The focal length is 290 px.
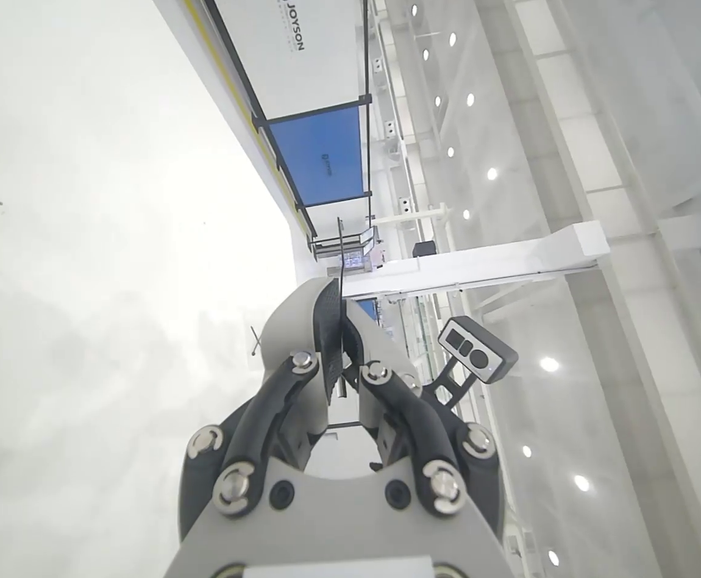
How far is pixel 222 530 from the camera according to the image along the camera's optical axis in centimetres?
5.5

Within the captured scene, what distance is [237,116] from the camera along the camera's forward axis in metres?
2.104

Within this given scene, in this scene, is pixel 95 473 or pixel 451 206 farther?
pixel 451 206

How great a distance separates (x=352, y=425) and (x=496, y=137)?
5.395 meters

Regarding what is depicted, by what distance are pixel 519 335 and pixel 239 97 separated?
5021 millimetres

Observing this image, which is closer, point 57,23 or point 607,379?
point 57,23

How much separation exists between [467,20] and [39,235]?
22.843 feet

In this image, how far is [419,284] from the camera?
3.930m

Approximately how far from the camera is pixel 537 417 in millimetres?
4324

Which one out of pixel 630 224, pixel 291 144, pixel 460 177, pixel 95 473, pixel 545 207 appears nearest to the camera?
pixel 95 473

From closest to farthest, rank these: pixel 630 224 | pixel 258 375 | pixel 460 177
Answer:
pixel 258 375, pixel 630 224, pixel 460 177

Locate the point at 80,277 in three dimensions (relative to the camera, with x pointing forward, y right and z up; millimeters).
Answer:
(173, -178, 8)

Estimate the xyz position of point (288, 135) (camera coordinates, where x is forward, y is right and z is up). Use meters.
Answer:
(2.564, -0.577, 1.420)

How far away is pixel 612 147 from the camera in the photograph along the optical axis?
3.516 m

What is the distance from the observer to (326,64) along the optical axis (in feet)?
6.658

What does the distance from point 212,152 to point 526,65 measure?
5683 mm

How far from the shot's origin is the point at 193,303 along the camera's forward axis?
11.51 inches

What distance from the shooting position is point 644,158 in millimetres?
3195

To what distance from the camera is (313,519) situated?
56 mm

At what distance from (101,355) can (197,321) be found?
11.6cm

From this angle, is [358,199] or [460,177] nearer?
[358,199]

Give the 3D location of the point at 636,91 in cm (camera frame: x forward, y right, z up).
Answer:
(316.2, 324.2, 224.4)

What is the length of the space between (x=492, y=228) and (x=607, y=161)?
171.5cm
